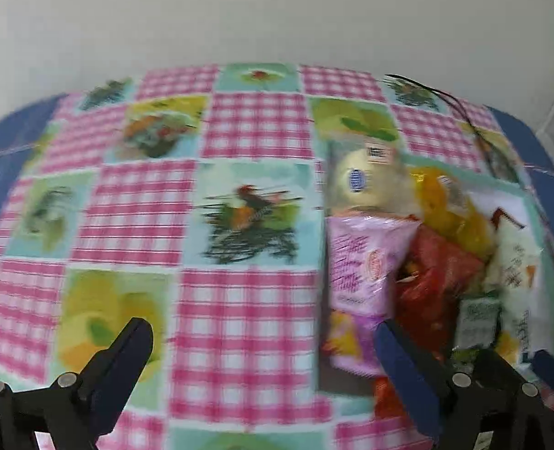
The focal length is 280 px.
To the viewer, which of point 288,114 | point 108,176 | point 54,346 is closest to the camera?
point 54,346

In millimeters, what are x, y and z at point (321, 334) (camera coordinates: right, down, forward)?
(31, 73, 177)

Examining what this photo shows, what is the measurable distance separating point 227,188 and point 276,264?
9.3cm

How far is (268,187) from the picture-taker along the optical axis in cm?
27.6

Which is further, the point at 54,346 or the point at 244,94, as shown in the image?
the point at 244,94

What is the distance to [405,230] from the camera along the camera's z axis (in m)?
0.155

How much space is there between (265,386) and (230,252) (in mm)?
115

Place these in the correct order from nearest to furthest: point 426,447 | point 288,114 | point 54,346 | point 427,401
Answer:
point 427,401 < point 426,447 < point 54,346 < point 288,114

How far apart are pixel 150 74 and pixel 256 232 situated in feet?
1.126

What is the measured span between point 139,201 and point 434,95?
475mm

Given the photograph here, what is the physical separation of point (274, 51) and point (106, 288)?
40.5 centimetres

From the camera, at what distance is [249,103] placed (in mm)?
339

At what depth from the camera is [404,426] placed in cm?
16.2

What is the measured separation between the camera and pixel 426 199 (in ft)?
0.764

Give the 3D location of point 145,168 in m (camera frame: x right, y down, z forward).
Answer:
(-0.143, -0.064, 0.282)

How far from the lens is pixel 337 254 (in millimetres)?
174

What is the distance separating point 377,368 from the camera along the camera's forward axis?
0.496 feet

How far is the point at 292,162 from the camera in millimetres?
292

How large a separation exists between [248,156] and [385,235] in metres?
0.183

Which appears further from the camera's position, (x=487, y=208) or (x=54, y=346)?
(x=487, y=208)

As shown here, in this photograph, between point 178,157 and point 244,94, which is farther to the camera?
point 244,94

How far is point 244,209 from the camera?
0.855 feet

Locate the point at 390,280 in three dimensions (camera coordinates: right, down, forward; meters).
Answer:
(0.066, 0.031, 0.151)
